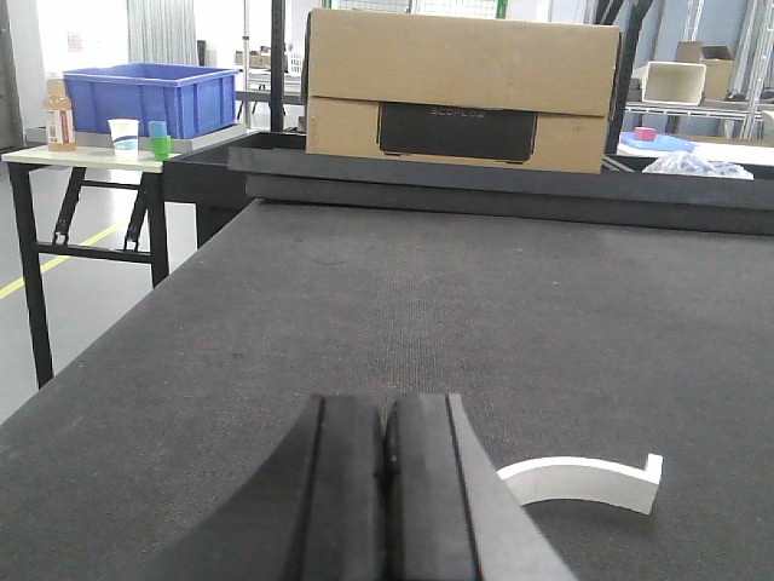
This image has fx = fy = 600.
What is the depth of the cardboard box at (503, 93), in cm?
90.1
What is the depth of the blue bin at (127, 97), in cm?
156.4
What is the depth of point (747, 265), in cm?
75.9
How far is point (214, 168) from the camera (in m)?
1.287
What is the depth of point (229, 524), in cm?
7.5
